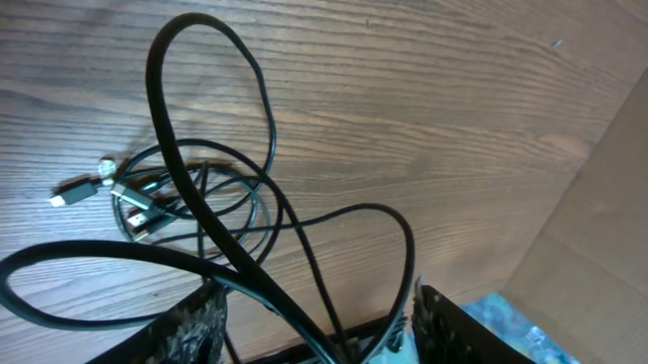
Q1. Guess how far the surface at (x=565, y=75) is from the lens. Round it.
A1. About 49 centimetres from the camera.

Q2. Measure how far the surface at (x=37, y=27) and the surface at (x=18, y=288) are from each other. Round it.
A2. Approximately 20 centimetres.

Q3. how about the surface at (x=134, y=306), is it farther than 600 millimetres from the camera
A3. No.

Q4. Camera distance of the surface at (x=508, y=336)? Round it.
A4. About 88 centimetres.

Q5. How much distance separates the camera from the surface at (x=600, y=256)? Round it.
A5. The surface at (x=600, y=256) sits about 69 centimetres away.

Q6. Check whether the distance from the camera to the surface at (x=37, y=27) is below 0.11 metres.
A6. No.

